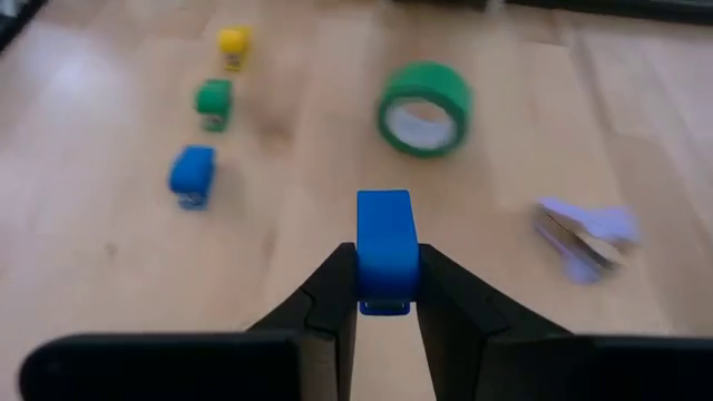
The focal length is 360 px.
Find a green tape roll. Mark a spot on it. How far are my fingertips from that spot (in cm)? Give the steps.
Where the fingertips would meet: at (389, 261), depth ≈ 10.9 cm
Green tape roll: at (427, 99), depth ≈ 21.5 cm
Ahead = object depth - fingertip depth = 21.5 - 10.9 = 10.6 cm
Right of the fingertips ≈ 3.3 cm
Down from the fingertips ≈ -7.8 cm
Straight-line distance = √(ahead² + right² + down²) = √(10.6² + 3.3² + (-7.8)²) = 13.6 cm
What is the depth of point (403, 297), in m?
0.10
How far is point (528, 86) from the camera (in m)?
0.30
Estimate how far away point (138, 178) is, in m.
0.23
